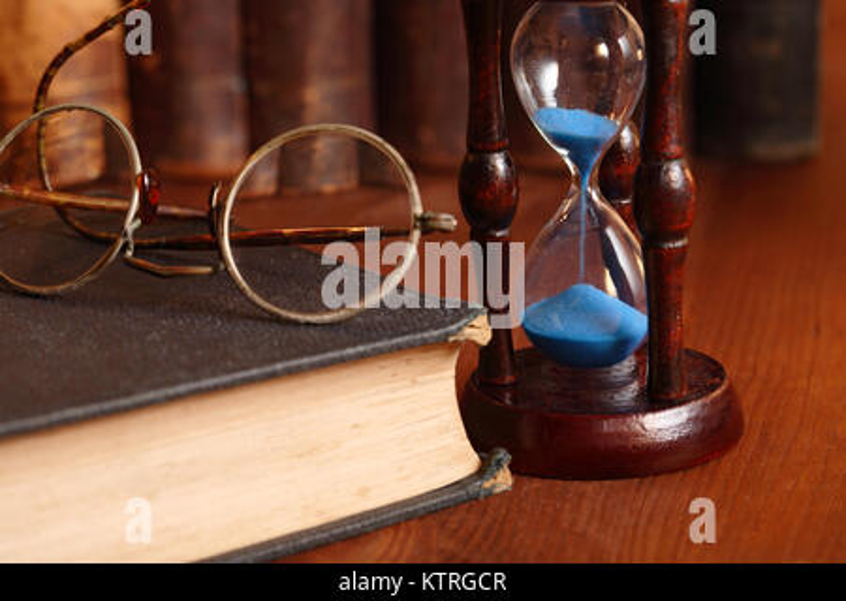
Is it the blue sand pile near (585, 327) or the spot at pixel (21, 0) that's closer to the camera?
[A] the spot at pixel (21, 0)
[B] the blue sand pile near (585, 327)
[B]
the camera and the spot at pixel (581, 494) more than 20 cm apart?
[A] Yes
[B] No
[A]
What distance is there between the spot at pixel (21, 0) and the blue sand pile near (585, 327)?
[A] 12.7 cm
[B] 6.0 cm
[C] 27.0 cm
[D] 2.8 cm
[C]
